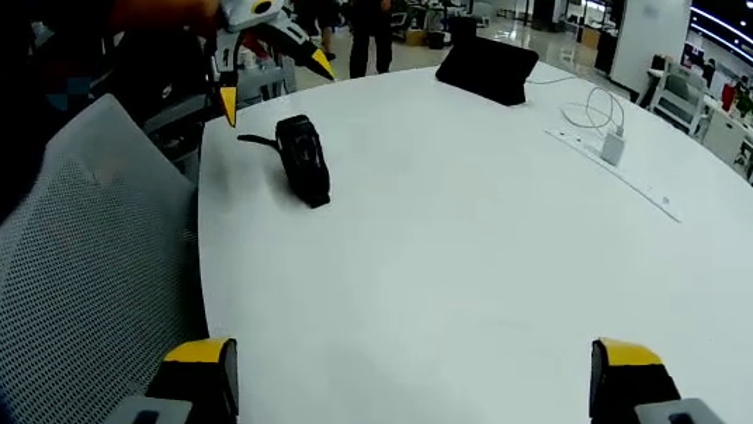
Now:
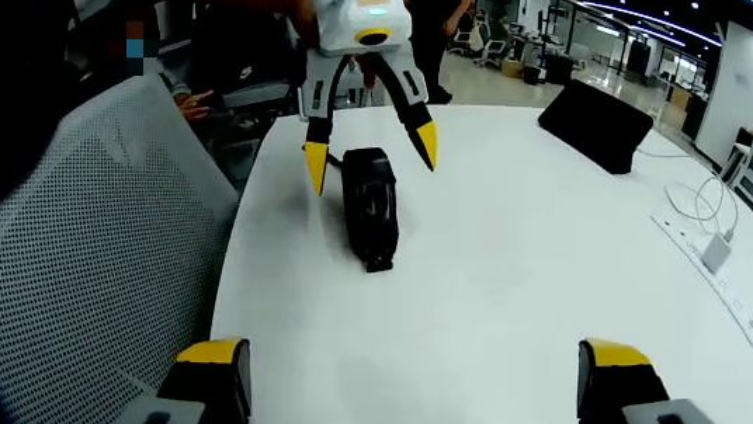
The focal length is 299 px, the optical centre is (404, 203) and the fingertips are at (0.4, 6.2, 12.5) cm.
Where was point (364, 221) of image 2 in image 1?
[301, 168]
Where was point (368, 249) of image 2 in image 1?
[308, 190]
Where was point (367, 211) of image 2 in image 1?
[302, 158]
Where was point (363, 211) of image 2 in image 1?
[299, 159]
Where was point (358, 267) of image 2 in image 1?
[303, 208]
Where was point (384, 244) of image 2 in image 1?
[320, 186]
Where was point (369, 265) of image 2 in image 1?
[312, 204]
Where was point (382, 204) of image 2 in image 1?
[312, 151]
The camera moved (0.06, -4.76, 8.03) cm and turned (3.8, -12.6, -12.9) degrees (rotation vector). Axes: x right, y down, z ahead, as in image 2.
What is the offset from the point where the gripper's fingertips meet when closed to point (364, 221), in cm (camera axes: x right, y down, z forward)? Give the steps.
Same point in image 1: (301, 168)
Lens distortion: small
Corrected for the turn = (301, 168) rotated by (-3.8, 12.6, 12.9) degrees = (378, 175)
Disparity in y = 175 − 221 = -46 px
Pixels from centre = 175 − 203 = -28 px
Depth = (focal length × move down − pixels from centre × move ahead) / disparity = (299 × (-4.76) − (-28) × 8.03) / (-46) = (-1423.24 − (-224.84)) / (-46) = -1198.4 / (-46) = 26.1 cm
Right of the camera = (x − centre x) × depth / focal length = (364 − 404) × 26.1 / 299 = -3.5 cm
Down from the camera = (y − centre y) × depth / focal length = (221 − 203) × 26.1 / 299 = 1.6 cm
Offset = (right, down, depth) − fingertips = (-3.5, 1.6, 26.1) − (0.4, 6.2, 12.5) = (-3.9, -4.6, 13.6) cm
Between the fingers? no
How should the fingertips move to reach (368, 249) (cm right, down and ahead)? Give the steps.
Same point in image 1: (308, 190)
Lens distortion: small
Corrected for the turn = (308, 190) rotated by (-3.8, 12.6, 12.9) degrees = (379, 197)
Disparity in y = 197 − 249 = -52 px
Pixels from centre = 197 − 203 = -6 px
Depth = (focal length × move down − pixels from centre × move ahead) / disparity = (299 × (-4.76) − (-6) × 8.03) / (-52) = (-1423.24 − (-48.18)) / (-52) = -1375.06 / (-52) = 26.4 cm
Right of the camera = (x − centre x) × depth / focal length = (368 − 404) × 26.4 / 299 = -3.2 cm
Down from the camera = (y − centre y) × depth / focal length = (249 − 203) × 26.4 / 299 = 4.1 cm
Offset = (right, down, depth) − fingertips = (-3.2, 4.1, 26.4) − (0.4, 6.2, 12.5) = (-3.6, -2.1, 13.9) cm
Between the fingers? no
